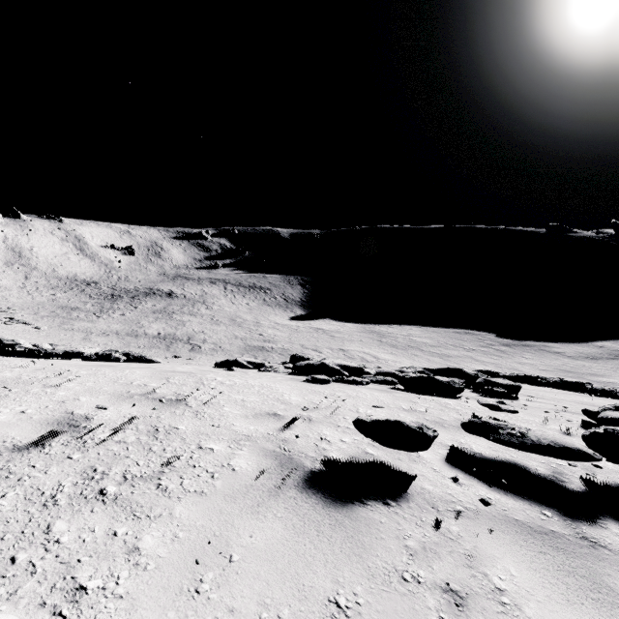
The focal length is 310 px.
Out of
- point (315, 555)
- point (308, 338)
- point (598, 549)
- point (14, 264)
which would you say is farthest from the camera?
point (14, 264)

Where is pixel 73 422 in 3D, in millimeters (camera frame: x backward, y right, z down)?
(-3066, -2343, 1116)

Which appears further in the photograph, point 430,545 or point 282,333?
point 282,333

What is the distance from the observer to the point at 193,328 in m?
41.4

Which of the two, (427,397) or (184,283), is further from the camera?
(184,283)

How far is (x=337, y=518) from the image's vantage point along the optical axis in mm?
2012

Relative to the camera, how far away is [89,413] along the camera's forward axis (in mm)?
3326

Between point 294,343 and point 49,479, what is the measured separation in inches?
1383

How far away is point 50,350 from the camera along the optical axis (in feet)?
26.2

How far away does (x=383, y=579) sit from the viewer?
5.17 feet

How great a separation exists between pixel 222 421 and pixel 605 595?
316 centimetres

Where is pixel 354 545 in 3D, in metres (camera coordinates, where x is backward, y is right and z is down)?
(-1.79, 0.26, 1.37)

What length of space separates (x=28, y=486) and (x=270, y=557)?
65.8 inches

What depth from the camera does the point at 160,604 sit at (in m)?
1.34

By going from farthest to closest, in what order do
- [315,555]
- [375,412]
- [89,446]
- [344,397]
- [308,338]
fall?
[308,338] → [344,397] → [375,412] → [89,446] → [315,555]

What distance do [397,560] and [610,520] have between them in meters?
1.99

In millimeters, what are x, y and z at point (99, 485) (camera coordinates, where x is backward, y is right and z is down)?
(-2115, -1438, 1200)

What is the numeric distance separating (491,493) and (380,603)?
5.38 feet

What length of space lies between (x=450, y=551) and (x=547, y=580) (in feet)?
1.65

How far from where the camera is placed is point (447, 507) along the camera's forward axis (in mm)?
2287

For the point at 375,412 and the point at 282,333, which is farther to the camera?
the point at 282,333

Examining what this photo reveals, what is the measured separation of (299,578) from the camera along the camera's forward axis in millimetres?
1533

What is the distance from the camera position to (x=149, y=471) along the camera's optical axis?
2344mm
